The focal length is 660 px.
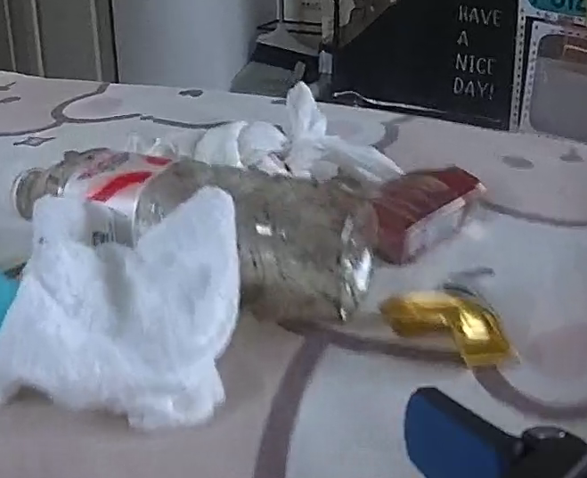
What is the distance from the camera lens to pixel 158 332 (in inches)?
10.62

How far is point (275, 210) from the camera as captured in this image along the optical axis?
0.294m

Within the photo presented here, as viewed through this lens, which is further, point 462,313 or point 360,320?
point 360,320

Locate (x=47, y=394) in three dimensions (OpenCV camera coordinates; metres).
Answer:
(-0.105, 0.068, 0.268)

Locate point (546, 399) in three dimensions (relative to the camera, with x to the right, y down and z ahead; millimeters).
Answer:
(111, 68, 268)

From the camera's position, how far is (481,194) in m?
0.413

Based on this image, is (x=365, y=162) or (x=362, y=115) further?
(x=362, y=115)

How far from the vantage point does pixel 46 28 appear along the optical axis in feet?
8.043

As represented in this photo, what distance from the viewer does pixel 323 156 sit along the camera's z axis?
0.434 metres

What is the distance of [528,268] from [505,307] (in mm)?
43

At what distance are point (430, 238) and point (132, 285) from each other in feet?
0.611

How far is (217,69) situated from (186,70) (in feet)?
0.371

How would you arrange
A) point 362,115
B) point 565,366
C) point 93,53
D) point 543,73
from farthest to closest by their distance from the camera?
point 93,53
point 543,73
point 362,115
point 565,366

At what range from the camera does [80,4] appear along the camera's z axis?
2349mm

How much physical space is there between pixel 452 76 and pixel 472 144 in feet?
5.226

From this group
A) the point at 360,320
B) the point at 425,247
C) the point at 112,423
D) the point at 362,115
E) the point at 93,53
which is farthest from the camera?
the point at 93,53

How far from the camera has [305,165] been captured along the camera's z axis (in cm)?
43.2

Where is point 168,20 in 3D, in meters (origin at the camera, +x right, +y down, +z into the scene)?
(-0.428, -0.773, 2.240)

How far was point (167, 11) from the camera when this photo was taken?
222.6 centimetres

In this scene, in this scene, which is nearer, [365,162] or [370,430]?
[370,430]

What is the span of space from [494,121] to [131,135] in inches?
66.62

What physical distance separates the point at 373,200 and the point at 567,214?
143 millimetres

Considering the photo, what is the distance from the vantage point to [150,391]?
251 mm
